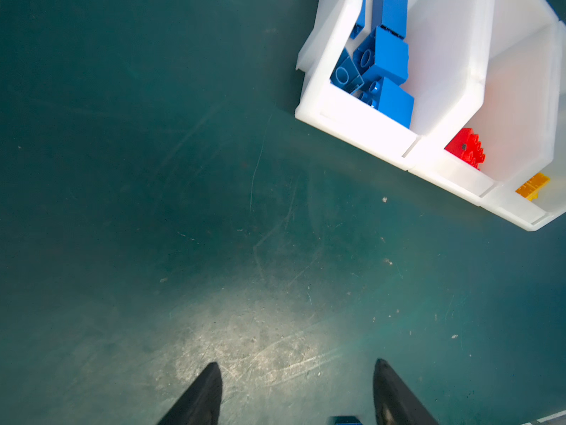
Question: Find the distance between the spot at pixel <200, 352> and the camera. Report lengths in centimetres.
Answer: Somewhere near 17.1 centimeters.

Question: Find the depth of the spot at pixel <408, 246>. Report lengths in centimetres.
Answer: It's about 25.0 centimeters away.

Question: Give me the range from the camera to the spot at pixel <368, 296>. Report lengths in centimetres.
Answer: That's 22.7 centimeters.

